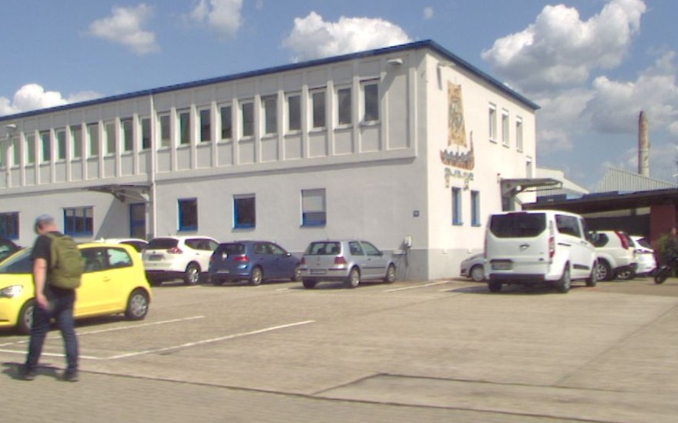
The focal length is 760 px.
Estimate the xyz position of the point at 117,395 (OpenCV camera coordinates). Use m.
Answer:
(-2.09, 1.67, 6.98)

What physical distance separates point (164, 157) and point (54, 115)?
717 centimetres

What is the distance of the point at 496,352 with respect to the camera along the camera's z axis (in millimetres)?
9587

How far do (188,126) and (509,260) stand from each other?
17.4 m

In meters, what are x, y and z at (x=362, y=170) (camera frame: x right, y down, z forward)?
(0.78, -1.40, 27.17)

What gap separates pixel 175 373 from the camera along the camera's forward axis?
8006 millimetres

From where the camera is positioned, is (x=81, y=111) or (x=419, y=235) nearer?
(x=419, y=235)

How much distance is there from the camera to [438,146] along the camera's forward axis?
1060 inches

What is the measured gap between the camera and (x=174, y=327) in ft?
42.5

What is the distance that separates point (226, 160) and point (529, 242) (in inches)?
580

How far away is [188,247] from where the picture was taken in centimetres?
2543

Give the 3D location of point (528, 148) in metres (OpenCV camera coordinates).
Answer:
(8.85, -2.82, 36.90)

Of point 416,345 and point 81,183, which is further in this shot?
point 81,183

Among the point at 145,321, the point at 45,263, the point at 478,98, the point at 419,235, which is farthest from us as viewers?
the point at 478,98

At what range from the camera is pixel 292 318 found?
14441 mm

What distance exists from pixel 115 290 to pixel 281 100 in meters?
16.3

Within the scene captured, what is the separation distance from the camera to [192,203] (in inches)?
1334

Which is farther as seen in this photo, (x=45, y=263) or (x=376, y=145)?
(x=376, y=145)

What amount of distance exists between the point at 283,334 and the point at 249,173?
60.0 ft

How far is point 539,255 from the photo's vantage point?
61.4 ft

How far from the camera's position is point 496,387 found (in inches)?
290

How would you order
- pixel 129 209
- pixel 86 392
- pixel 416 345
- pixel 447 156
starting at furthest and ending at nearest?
pixel 129 209
pixel 447 156
pixel 416 345
pixel 86 392

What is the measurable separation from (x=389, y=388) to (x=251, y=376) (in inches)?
58.9
